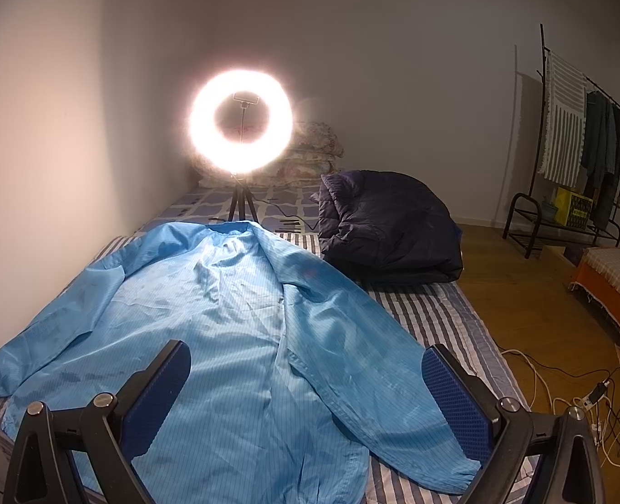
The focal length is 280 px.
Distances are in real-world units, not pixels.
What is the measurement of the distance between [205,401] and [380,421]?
0.25m

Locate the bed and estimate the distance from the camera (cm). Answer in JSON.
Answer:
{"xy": [433, 322], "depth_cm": 50.6}

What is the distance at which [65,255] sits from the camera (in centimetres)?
56.1

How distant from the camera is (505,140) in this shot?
1589 millimetres

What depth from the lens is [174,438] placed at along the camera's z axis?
0.916 feet

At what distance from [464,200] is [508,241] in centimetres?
45.4

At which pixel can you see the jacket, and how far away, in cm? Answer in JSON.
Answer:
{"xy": [229, 345], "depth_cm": 43.8}

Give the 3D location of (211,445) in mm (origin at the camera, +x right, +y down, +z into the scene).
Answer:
(-126, 251, 282)

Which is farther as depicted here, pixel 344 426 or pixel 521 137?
pixel 521 137

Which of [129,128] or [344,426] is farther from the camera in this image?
[129,128]

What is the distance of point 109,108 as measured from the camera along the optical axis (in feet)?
2.29

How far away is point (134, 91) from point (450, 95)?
5.916ft

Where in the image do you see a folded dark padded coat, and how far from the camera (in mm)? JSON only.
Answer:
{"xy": [388, 226], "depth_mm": 579}

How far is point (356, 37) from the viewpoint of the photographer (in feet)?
4.30

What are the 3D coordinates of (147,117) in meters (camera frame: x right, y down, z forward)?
(-0.697, -0.588, 0.957)

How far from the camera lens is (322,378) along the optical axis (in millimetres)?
367

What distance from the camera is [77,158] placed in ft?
1.92

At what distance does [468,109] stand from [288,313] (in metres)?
1.87

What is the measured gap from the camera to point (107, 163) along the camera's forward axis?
0.74 meters

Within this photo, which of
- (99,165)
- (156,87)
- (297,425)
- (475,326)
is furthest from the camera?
(156,87)
